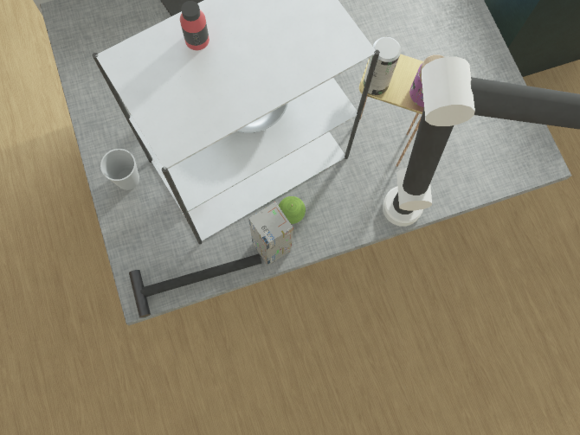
How far away does the spot at [316, 392] sit from the point where this was shot in m?
2.00
What's the z-distance of the bottle seen at [194, 26] from the camera in m?
0.99
depth of the hammer seen at [183, 280]
Use m.
1.39
